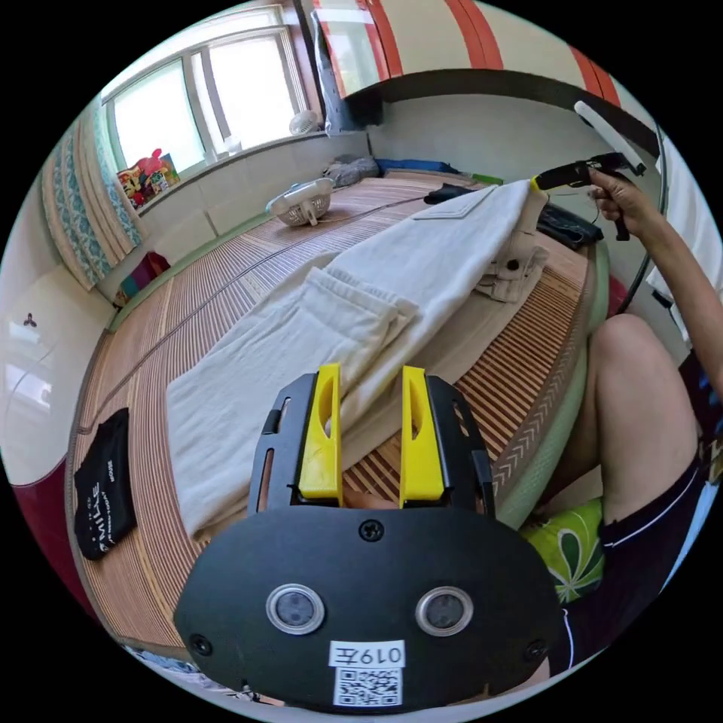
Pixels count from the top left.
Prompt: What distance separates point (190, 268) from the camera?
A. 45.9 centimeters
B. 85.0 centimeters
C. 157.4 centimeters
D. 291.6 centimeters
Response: B.

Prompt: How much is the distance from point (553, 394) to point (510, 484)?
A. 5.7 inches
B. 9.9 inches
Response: A.

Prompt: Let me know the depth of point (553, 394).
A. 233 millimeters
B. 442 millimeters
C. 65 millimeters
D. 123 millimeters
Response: A.

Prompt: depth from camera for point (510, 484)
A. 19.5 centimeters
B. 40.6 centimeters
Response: A.

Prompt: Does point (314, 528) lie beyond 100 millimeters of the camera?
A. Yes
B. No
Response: B.

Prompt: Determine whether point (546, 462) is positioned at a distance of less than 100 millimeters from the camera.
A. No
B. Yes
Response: A.

